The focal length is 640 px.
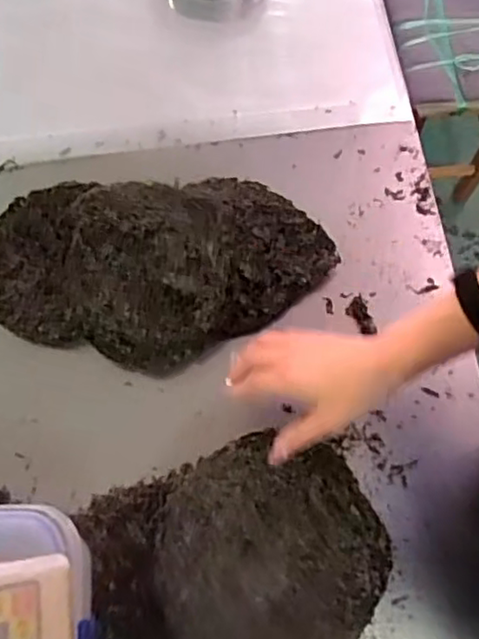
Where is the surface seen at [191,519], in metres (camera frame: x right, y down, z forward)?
(-0.040, 0.174, 0.600)

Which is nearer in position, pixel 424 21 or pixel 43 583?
pixel 43 583

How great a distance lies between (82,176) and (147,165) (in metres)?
0.087

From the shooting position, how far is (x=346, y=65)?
897mm

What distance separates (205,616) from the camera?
570 mm

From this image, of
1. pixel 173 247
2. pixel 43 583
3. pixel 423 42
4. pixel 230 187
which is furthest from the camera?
pixel 423 42

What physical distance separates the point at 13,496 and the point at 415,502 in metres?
0.427

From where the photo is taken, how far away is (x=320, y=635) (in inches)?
21.78

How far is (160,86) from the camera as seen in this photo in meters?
0.886

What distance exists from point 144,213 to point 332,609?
45.0 centimetres

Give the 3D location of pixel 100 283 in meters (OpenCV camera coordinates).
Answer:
(-0.158, -0.046, 0.748)

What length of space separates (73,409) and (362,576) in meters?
0.373

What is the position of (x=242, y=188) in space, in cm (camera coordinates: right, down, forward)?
(0.5, -17.4, 82.3)

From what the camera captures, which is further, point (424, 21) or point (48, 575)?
point (424, 21)

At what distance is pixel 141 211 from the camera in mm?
743

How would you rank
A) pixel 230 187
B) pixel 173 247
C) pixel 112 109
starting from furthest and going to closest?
pixel 112 109 → pixel 230 187 → pixel 173 247

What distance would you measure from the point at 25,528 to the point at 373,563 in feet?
0.961

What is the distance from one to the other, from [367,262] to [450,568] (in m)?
0.355

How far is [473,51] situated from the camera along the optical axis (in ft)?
3.643

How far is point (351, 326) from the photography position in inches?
30.53

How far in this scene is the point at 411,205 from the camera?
2.687 ft

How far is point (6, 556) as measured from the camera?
55.9cm

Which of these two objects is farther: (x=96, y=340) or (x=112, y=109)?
(x=112, y=109)
